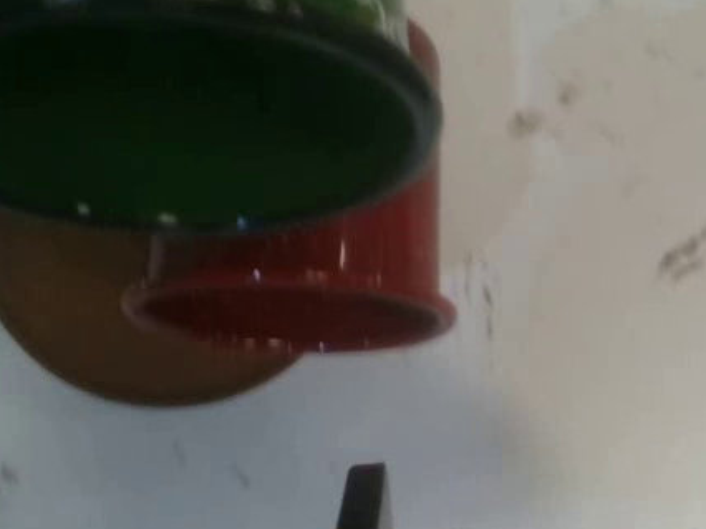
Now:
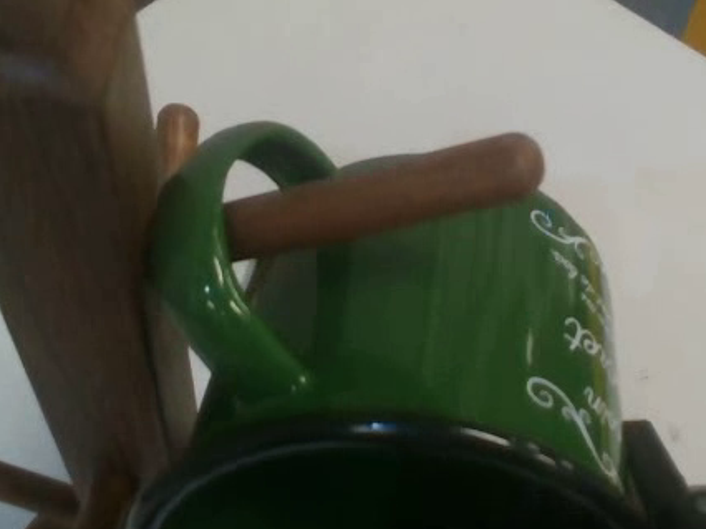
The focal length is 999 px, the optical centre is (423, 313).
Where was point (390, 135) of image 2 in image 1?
out of view
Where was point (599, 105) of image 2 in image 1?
out of view
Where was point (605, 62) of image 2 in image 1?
out of view
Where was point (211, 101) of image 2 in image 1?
out of view
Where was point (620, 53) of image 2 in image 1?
out of view
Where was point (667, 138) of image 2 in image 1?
out of view
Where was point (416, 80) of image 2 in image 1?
out of view
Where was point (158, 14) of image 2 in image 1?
out of view
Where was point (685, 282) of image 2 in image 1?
out of view
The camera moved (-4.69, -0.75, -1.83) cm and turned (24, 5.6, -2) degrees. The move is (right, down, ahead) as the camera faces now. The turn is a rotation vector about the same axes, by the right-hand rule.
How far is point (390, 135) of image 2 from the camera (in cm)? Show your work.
Match in image 1: out of view, so can't triangulate
Estimated depth ~ 53.2 cm
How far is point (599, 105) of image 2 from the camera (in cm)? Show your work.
Match in image 1: out of view, so can't triangulate
Estimated depth ~ 55.8 cm
